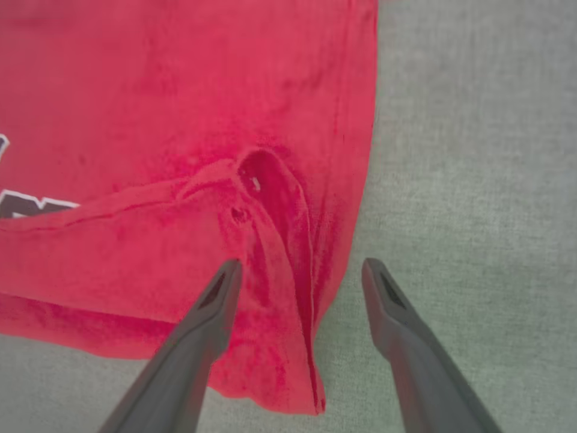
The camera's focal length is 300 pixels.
[request] Between pixel (261,188) and pixel (24,145), which is at greater depth?
[reply] Pixel (24,145)
[request] Depth to pixel (494,32), please.
[reply] 132 millimeters
[request] How far is pixel (479,190) from me, looking through this camera?
[reply] 127 millimeters
[request] Give the depth of pixel (311,269) relative to the camera.
[reply] 136 millimeters
[request] Give me the range from the camera to pixel (496,135).
[reply] 127 millimeters
[request] Length of the straight line joining pixel (24,145) and pixel (311,269)?
[reply] 187 millimeters
[request] Say the depth of pixel (425,299).
[reply] 130 millimeters
